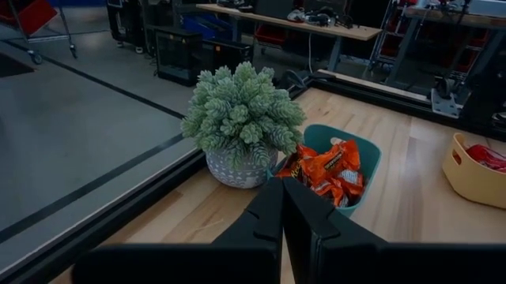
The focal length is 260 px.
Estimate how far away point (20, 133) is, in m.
1.778
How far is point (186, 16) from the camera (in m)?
3.239
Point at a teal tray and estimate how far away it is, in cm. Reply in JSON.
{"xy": [320, 133], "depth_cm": 37.4}
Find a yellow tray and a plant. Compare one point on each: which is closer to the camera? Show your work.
Yellow tray: at (477, 181), depth ≈ 34.3 cm
Plant: at (243, 119), depth ≈ 26.0 cm
Depths: 26.0 < 34.3
Answer: plant
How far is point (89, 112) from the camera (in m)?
2.127
